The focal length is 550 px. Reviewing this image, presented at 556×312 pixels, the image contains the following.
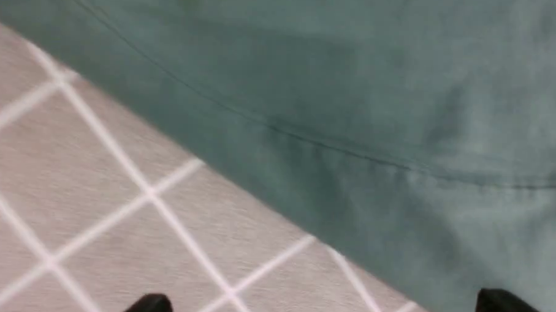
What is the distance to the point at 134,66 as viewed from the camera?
19.3cm

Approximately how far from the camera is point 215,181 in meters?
0.212

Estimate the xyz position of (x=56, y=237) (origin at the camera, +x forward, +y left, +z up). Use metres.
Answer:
(0.209, 0.081, -0.030)

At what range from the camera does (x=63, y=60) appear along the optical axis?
191 mm

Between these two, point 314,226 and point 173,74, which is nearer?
point 173,74

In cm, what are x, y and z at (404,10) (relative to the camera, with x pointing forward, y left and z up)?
(20.4, -4.6, 5.3)

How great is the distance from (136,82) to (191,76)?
0.019 meters

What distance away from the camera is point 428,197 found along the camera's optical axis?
0.719ft

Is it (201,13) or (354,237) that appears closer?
(201,13)

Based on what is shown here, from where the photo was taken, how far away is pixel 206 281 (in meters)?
0.220

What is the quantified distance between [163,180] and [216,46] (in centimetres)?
5.4

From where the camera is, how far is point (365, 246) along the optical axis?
0.728ft

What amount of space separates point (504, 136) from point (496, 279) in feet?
0.204

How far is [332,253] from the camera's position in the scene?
224mm

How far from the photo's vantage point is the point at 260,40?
7.80 inches

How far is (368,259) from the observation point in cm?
22.4

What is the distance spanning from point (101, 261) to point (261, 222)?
0.203 ft

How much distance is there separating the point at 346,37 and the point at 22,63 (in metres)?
0.111

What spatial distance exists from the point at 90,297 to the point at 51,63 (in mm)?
88

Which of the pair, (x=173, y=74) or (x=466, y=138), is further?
(x=466, y=138)

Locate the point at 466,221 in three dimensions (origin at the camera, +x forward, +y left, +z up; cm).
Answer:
(22.4, -7.7, -2.7)
